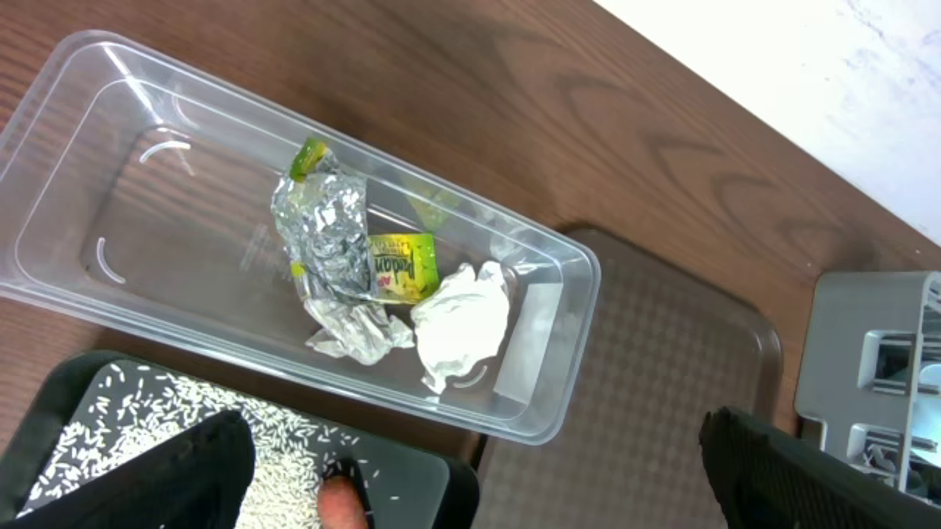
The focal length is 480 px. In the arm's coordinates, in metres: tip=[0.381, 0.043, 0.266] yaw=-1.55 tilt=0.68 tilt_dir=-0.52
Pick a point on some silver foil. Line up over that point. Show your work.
Silver foil: pixel (318, 204)
Spot straight below the gripper: (328, 353)
Offset right in the picture ≈ -0.017 m
Offset up in the picture ≈ 0.088 m
Picture right, in the arm's axes = (cos(yaw), sin(yaw)) = (cos(-1.55), sin(-1.55)) = (0.021, -1.000)
Picture up, in the arm's axes = (-sin(yaw), cos(yaw)) = (1.000, 0.021)
Move = offset right × picture right + offset up × picture up = -0.017 × (0.021, -1.000) + 0.088 × (1.000, 0.021) = (0.088, 0.019) m
Goal = tip + move = (0.381, 0.043) + (0.088, 0.019) = (0.469, 0.062) m
Length of the move = √(0.088² + 0.019²) = 0.090 m
Already lined up (within 0.02 m)? 0.090 ≥ 0.02, so no
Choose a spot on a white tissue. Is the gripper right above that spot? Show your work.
White tissue: pixel (459, 318)
Spot straight below the gripper: (328, 353)
Offset right in the picture ≈ 0.090 m
Offset up in the picture ≈ 0.026 m
Picture right, in the arm's axes = (cos(yaw), sin(yaw)) = (cos(-1.55), sin(-1.55)) = (0.021, -1.000)
Picture up, in the arm's axes = (-sin(yaw), cos(yaw)) = (1.000, 0.021)
Move = offset right × picture right + offset up × picture up = 0.090 × (0.021, -1.000) + 0.026 × (1.000, 0.021) = (0.028, -0.089) m
Goal = tip + move = (0.381, 0.043) + (0.028, -0.089) = (0.409, -0.046) m
Length of the move = √(0.028² + (-0.089)²) = 0.093 m
Lined up (within 0.02 m)? 0.093 ≥ 0.02, so no
